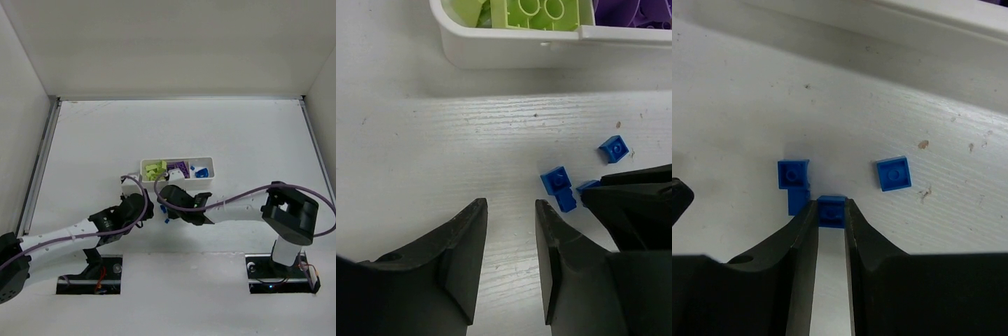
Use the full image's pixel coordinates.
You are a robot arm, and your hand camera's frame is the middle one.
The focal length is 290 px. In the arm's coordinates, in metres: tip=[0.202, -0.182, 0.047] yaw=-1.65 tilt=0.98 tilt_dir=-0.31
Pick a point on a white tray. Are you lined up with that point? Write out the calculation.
White tray: at (510, 50)
Where the gripper would land if lowered straight down: (496, 201)
Gap right in the image ≈ -0.001 m
Gap up in the image ≈ 0.084 m
Image right, in the arm's axes = (cos(yaw), sin(yaw)) = (cos(-1.65), sin(-1.65)) = (-0.079, -0.997)
Image up, in the arm's axes = (-sin(yaw), cos(yaw)) = (0.997, -0.079)
Move = gap right * image right + gap up * image up = -0.001 * (-0.079, -0.997) + 0.084 * (0.997, -0.079) = (0.084, -0.006) m
New position = tip + move = (0.202, -0.182) + (0.084, -0.006) = (0.286, -0.188) m
Length of the move = sqrt(0.084^2 + (-0.006)^2) = 0.084 m
Lined up (within 0.02 m)? 0.084 >= 0.02, so no
